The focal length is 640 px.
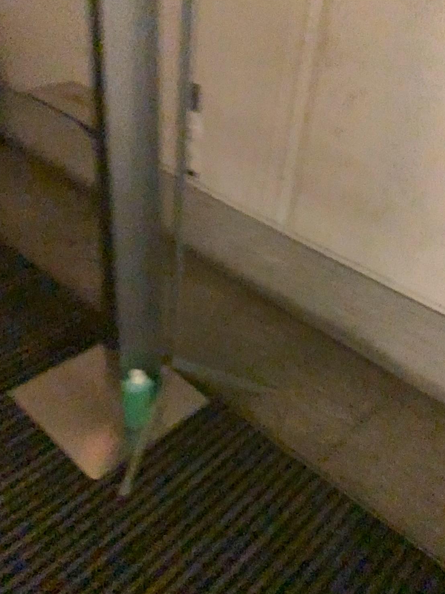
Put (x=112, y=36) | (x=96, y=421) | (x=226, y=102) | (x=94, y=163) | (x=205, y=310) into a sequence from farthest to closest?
(x=205, y=310) → (x=226, y=102) → (x=96, y=421) → (x=94, y=163) → (x=112, y=36)

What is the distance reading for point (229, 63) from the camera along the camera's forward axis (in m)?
1.88

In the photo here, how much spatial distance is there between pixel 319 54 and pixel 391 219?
1.59 feet

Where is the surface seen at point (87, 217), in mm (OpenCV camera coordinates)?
(-505, -300, 2429)

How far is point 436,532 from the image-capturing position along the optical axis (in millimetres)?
1539

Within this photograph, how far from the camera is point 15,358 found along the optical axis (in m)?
1.89

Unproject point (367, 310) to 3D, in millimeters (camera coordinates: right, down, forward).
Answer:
(442, 41, 1953)

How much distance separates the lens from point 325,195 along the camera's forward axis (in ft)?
6.13

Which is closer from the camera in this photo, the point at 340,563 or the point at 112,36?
the point at 112,36

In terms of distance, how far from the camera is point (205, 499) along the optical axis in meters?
1.57

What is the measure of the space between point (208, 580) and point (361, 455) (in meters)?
0.53

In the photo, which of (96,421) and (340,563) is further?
(96,421)

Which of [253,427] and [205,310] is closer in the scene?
[253,427]

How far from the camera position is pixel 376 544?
1.50 meters

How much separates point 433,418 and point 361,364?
0.91 feet

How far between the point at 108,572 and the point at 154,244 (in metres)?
1.03

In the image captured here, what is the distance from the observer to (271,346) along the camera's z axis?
2024 millimetres

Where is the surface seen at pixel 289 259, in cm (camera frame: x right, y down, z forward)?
(22, -12, 207)

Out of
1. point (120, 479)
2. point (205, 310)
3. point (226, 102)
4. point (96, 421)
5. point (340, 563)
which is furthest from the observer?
point (205, 310)

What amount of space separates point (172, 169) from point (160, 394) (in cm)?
83

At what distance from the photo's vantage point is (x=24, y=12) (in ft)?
7.89

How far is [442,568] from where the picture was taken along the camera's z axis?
1.47 m

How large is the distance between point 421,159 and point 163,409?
95 centimetres
